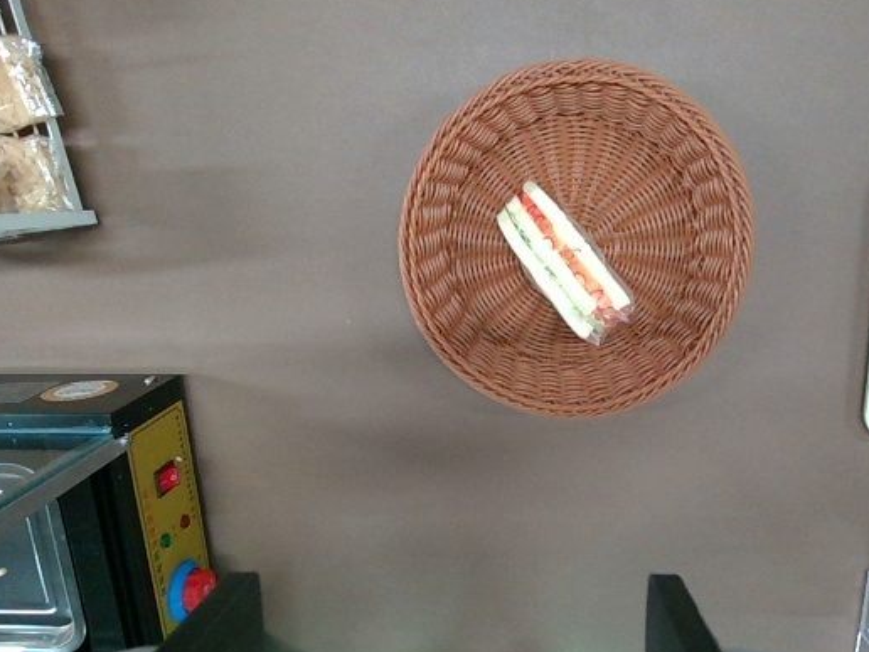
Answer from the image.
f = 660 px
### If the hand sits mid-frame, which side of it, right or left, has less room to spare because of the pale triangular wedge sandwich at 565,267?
right

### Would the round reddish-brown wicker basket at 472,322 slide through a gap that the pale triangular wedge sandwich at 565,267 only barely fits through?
no

